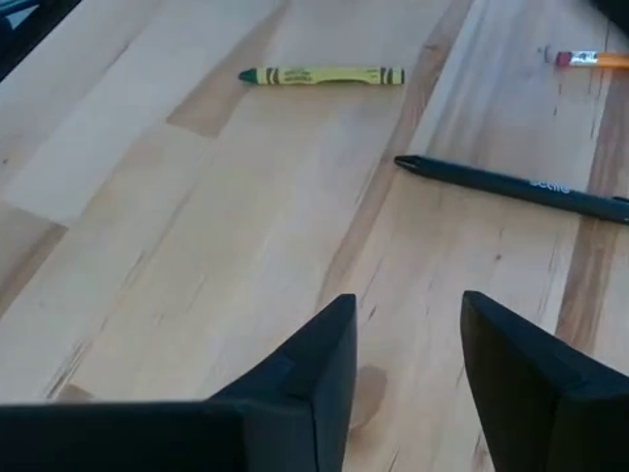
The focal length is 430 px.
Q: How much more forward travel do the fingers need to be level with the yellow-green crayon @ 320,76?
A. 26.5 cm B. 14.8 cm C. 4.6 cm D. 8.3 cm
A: B
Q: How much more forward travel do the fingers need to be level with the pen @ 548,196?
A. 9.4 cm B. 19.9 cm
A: A
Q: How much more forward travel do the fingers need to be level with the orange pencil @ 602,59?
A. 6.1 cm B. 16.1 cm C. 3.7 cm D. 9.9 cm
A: B
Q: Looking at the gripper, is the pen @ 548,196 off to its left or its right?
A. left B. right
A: B
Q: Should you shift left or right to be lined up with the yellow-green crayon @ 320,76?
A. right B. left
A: B
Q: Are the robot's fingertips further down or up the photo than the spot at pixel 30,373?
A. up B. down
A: A
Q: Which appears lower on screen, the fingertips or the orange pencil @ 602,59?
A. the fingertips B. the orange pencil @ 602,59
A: A
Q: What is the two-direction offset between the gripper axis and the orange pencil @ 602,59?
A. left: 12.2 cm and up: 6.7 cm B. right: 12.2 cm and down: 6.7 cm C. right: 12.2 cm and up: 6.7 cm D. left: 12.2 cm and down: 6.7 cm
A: C
